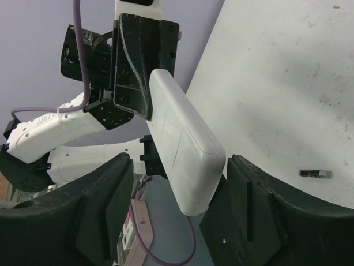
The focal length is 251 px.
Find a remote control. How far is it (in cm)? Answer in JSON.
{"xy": [181, 128], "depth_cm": 16.5}
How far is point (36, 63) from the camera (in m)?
0.659
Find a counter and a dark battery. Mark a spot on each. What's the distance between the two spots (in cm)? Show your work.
Counter: pixel (317, 76), depth ≈ 36.3 cm
Dark battery: pixel (315, 172), depth ≈ 32.6 cm
Offset across the image ≈ 13.7 cm
Depth offset = 36.3 − 32.6 = 3.7 cm
Straight-line distance = √(offset across the image² + depth offset²) = √(13.7² + 3.7²) = 14.2 cm
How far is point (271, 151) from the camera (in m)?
0.414
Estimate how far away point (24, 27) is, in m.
0.614
